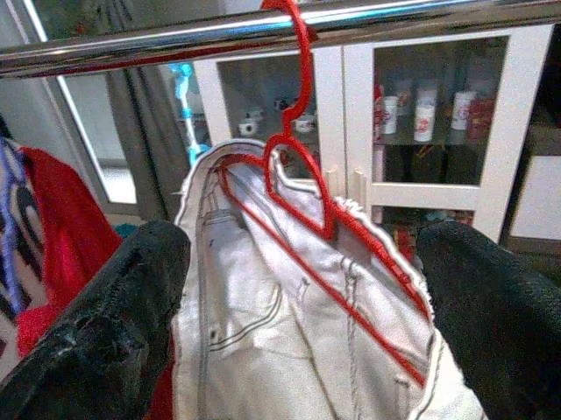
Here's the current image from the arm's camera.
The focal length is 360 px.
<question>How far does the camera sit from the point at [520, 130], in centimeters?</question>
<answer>Approx. 73.1 cm.</answer>
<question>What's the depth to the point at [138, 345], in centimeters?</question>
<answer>Approx. 6.7 cm.</answer>
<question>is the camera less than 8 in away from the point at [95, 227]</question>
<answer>No.</answer>
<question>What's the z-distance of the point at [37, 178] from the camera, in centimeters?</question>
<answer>Approx. 32.7 cm.</answer>
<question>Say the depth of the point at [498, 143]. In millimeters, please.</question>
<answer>Approx. 767 mm.</answer>
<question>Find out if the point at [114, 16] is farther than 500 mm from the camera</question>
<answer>Yes.</answer>
